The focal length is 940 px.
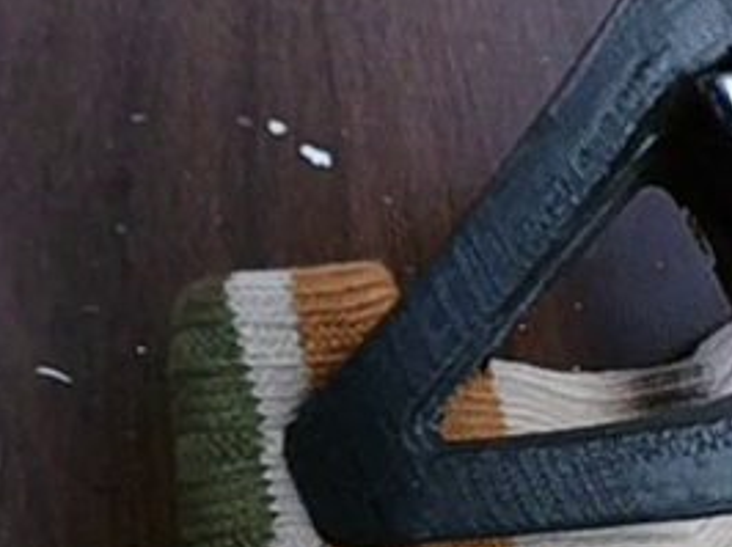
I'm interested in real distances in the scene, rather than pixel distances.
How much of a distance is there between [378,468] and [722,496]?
37mm

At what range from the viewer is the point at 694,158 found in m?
0.106

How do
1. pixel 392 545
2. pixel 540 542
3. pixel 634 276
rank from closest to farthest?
pixel 392 545 < pixel 540 542 < pixel 634 276

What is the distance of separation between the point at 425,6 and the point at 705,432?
0.321 ft

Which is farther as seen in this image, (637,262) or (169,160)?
(637,262)

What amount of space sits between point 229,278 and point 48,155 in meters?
0.029

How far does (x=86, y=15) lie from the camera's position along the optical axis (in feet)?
0.408

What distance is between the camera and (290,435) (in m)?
0.106

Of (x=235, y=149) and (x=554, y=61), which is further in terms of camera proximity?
(x=554, y=61)

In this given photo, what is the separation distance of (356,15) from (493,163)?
0.034 m

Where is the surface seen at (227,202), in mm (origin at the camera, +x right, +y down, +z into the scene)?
(-19, -10, 128)

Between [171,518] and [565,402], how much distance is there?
65 mm

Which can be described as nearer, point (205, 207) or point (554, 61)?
point (205, 207)

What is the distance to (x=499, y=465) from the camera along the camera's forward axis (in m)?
0.096

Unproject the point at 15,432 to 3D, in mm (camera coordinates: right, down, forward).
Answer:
(-41, 19, 104)

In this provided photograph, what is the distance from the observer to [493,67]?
0.163m

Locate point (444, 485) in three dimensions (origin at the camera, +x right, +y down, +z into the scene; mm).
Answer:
(9, 23, 98)

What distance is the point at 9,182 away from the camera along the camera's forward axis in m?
0.112

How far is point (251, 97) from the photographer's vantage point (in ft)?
0.442

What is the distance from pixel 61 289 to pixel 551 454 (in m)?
0.062

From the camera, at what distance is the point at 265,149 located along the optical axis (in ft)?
0.437

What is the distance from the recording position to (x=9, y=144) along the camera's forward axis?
0.372 ft

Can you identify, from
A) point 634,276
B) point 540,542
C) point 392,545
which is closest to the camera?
point 392,545
